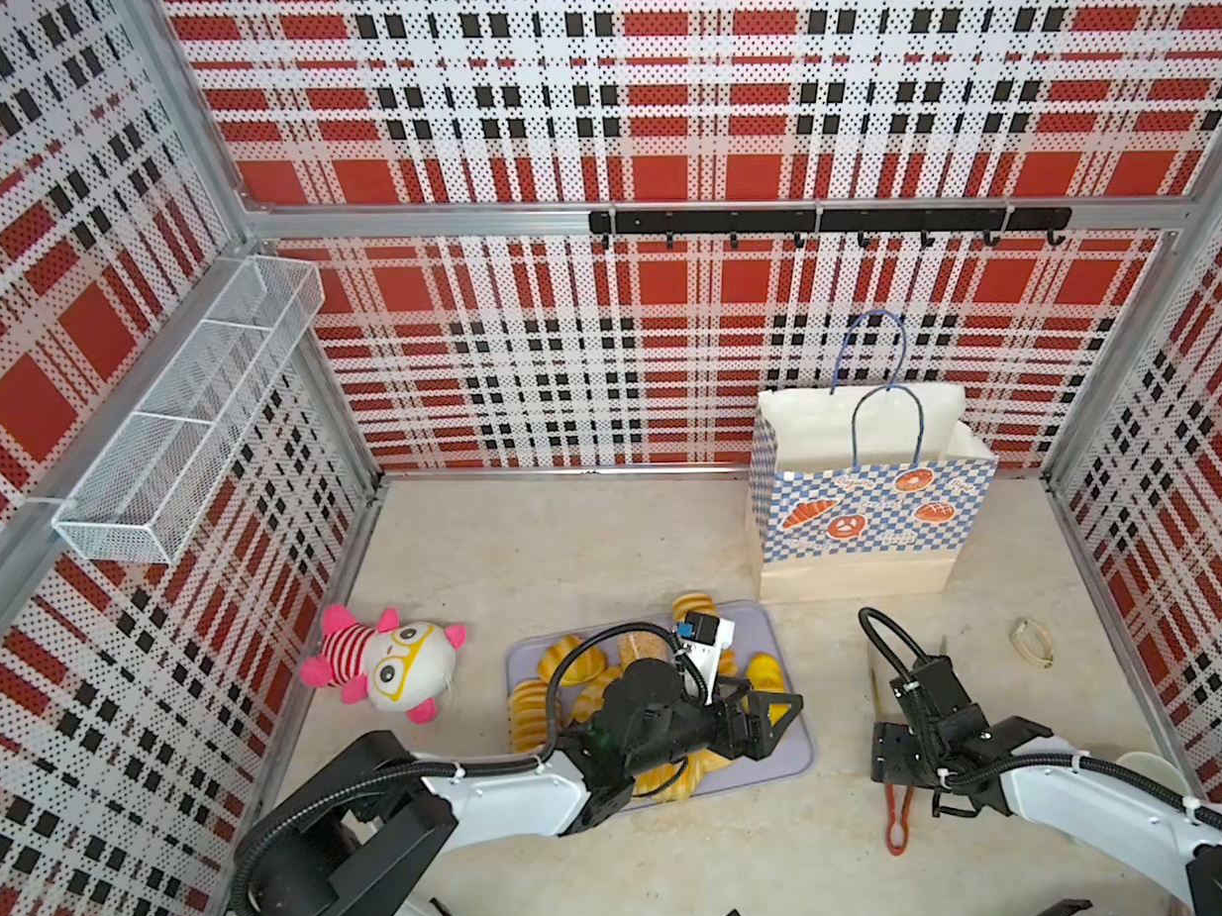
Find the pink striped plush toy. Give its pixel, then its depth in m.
(392, 662), 0.917 m
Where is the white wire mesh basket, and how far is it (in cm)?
(141, 499), 69.2 cm
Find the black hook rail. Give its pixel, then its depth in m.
(732, 223), 0.891 m
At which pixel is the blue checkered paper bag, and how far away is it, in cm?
(865, 481), 88.8 cm
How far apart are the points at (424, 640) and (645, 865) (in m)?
0.396
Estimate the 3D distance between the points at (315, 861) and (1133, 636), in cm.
108.9
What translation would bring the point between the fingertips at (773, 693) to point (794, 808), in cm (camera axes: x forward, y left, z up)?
5.5, -3.2, -15.0
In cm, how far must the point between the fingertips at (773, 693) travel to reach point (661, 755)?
16.6
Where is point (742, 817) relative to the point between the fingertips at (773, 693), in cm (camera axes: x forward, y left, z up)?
5.0, 3.2, -15.9
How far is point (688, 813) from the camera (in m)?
0.869
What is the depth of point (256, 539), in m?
0.966
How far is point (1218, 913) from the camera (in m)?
0.434
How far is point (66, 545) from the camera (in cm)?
63.0
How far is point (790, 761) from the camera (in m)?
0.905
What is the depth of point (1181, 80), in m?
0.812
